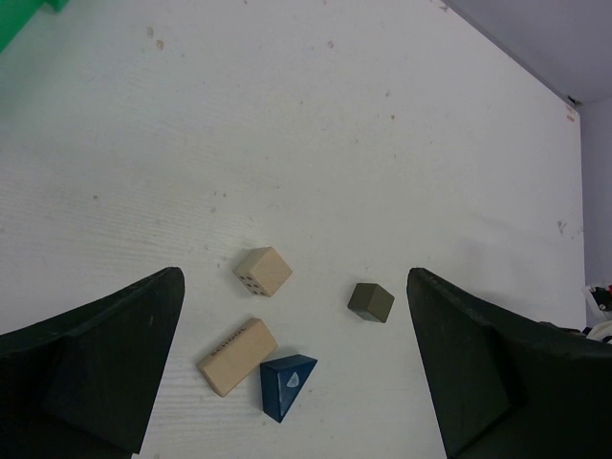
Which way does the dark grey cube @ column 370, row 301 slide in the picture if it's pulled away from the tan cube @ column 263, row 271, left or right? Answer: right
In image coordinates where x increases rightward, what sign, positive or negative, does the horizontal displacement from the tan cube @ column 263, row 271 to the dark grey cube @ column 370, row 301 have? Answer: positive
